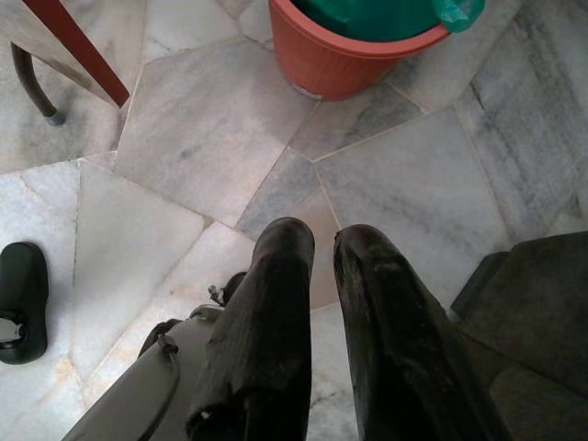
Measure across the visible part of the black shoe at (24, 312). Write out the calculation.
True span ≈ 18.8 cm
Endpoints: (24, 243), (24, 362)
Span in the image = 362 - 243 = 119 px
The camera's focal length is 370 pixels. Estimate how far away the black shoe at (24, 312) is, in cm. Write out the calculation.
Depth = focal length × true span / span in the image = 370 × 18.8 / 119 = 58.5 cm
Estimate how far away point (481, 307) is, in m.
0.560
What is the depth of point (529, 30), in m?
0.690
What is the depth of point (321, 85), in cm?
56.5
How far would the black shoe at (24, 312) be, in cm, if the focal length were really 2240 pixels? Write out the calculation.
Depth = focal length × true span / span in the image = 2240 × 18.8 / 119 = 353.9 cm
